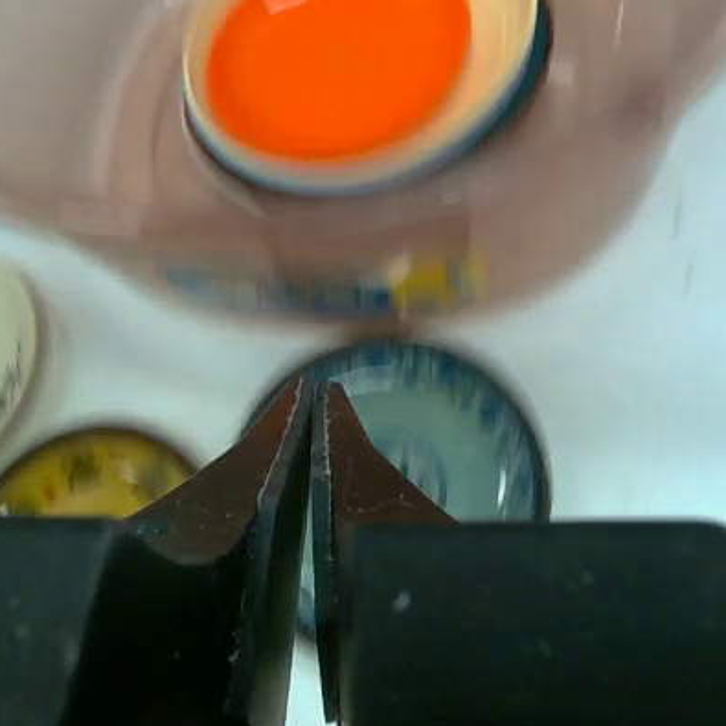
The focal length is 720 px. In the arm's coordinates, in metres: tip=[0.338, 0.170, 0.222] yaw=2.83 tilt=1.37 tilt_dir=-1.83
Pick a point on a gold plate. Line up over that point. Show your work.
Gold plate: pixel (92, 473)
Going straight down, the gripper lands at: (441, 556)
Offset right in the picture ~ -0.180 m
Offset up in the picture ~ 0.045 m
Picture right, in the arm's axes = (cos(yaw), sin(yaw)) = (cos(2.83), sin(2.83)) = (-0.952, 0.307)
Picture up, in the arm's axes = (-sin(yaw), cos(yaw)) = (-0.307, -0.952)
Move = offset right * picture right + offset up * picture up = -0.180 * (-0.952, 0.307) + 0.045 * (-0.307, -0.952) = (0.158, -0.098) m
Target = tip + move = (0.338, 0.170) + (0.158, -0.098) = (0.496, 0.072) m
Length of the move = sqrt(0.158**2 + (-0.098)**2) = 0.186 m
Lined up before moving (within 0.02 m)? 0.186 >= 0.02, so no
